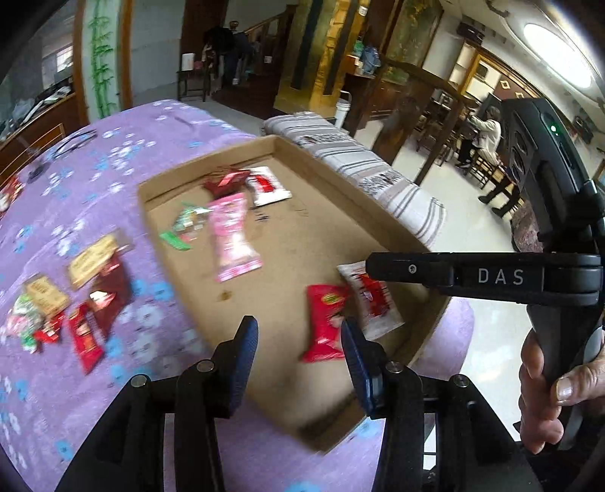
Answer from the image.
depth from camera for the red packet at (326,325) Depth: 17.7 cm.
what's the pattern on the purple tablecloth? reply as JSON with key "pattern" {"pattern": "floral"}
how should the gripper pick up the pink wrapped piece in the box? Close gently around its middle so the wrapper doesn't tear and the contents aren't crushed.
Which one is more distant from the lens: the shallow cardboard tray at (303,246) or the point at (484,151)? The point at (484,151) is further away.
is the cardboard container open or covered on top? It's open on top, with no lid over it.
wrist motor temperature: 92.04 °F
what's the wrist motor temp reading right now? The wrist motor temperature reads 92.04 °F.
